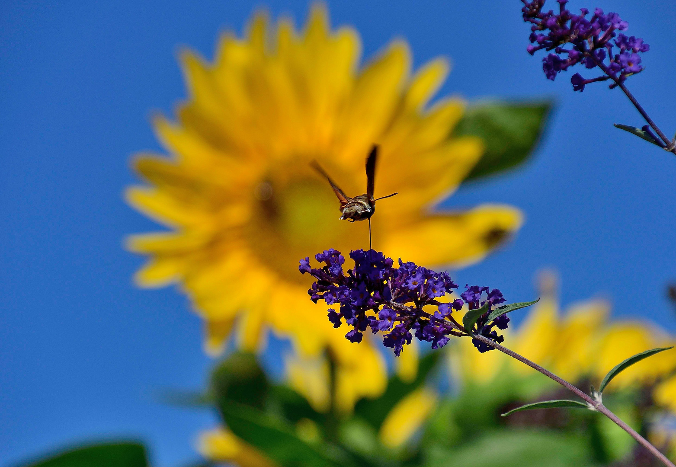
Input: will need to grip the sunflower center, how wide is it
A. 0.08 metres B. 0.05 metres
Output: A.
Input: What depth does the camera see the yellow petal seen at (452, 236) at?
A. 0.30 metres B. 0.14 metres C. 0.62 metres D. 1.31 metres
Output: C.
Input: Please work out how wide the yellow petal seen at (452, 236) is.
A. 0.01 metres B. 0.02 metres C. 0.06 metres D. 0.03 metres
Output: D.
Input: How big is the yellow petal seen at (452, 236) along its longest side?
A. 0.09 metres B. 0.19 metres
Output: A.
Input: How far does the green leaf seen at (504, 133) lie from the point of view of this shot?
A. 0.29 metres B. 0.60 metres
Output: B.
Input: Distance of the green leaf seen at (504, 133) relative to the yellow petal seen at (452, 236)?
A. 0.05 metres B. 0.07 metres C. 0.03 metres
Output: B.
